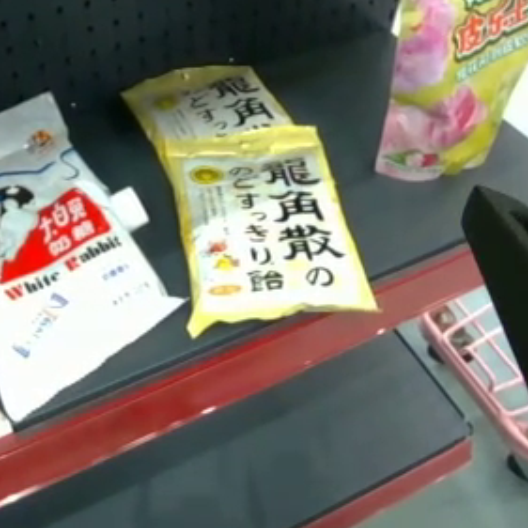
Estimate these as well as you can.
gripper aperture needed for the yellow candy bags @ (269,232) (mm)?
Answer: 119 millimeters
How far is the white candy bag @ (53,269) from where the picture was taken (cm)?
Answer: 41.3 centimeters
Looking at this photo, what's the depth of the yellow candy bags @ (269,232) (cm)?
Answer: 45.2 centimeters
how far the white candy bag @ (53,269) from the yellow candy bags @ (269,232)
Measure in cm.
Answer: 15.7 centimeters
